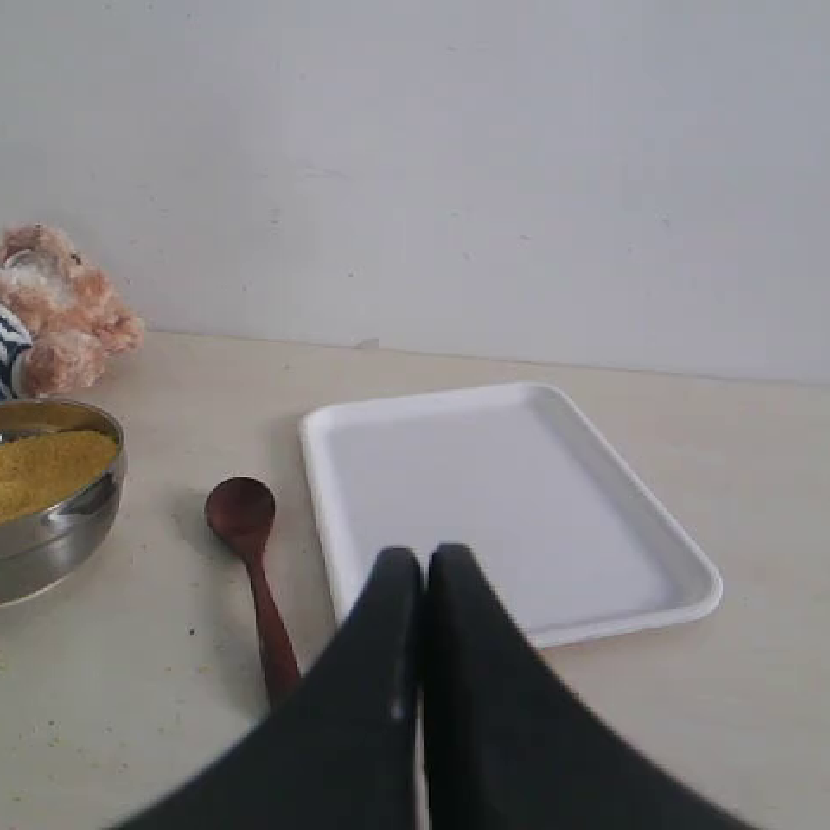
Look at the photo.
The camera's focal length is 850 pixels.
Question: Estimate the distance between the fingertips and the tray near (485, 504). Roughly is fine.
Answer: 16 inches

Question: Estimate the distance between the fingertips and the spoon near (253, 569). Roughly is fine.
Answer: 14 inches

